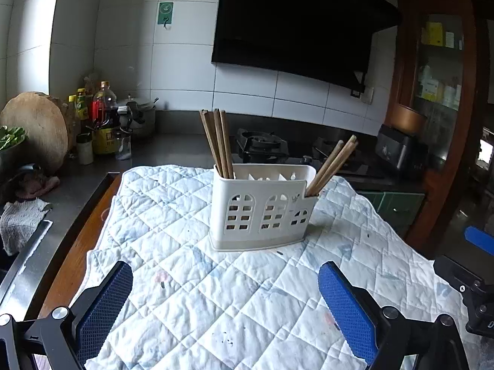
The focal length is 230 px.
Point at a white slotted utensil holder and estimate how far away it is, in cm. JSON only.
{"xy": [261, 208], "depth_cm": 37.5}
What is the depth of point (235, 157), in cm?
90.5
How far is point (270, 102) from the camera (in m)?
1.160
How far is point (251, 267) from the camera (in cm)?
37.5
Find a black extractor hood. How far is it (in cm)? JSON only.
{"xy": [305, 15], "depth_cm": 83.5}
